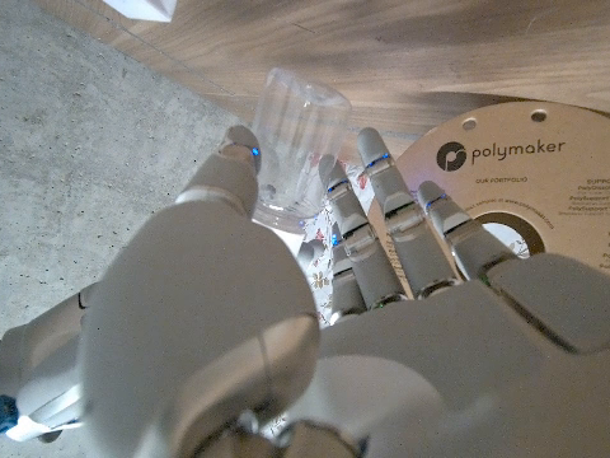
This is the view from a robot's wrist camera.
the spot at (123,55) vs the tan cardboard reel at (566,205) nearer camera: the tan cardboard reel at (566,205)
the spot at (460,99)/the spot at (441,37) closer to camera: the spot at (441,37)
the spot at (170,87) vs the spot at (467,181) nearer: the spot at (467,181)
